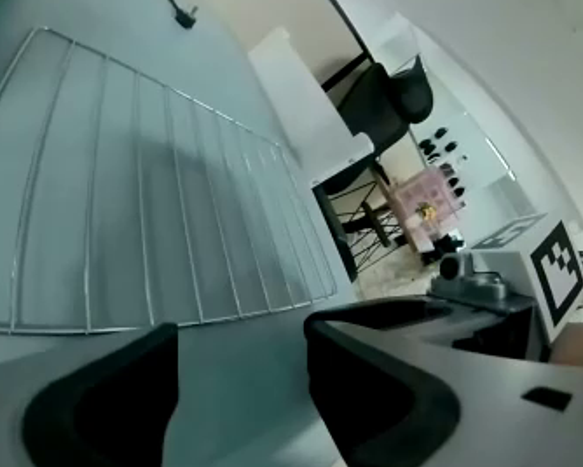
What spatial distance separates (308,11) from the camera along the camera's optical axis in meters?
0.59

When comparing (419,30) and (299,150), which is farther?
(419,30)

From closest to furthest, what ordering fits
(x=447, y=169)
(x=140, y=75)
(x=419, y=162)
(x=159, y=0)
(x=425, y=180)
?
(x=140, y=75) < (x=159, y=0) < (x=425, y=180) < (x=419, y=162) < (x=447, y=169)

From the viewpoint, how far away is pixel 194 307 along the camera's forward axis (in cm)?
14.5

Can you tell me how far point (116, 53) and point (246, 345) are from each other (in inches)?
10.51

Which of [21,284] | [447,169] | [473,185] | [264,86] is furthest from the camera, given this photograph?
[473,185]

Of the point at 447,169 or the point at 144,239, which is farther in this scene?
the point at 447,169

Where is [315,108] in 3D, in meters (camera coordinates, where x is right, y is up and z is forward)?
(0.045, 0.206, 0.411)

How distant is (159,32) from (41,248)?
1.027 feet

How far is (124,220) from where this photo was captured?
0.418 ft

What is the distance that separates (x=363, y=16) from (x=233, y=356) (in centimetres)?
479.0

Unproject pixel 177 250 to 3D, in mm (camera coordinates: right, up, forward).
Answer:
(-69, -11, 151)

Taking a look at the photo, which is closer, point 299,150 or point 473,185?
point 299,150

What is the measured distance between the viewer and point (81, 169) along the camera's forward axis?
11.3cm

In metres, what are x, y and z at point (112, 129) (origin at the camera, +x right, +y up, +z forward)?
(-0.118, 0.068, 0.140)

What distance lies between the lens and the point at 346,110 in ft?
2.83

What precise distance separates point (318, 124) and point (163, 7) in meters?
0.32

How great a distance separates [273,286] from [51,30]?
28.0 centimetres

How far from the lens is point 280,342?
192 mm

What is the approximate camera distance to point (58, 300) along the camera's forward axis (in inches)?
3.35

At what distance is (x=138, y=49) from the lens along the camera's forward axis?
19.5 centimetres

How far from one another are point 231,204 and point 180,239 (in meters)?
0.07

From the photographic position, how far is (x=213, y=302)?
0.519 feet
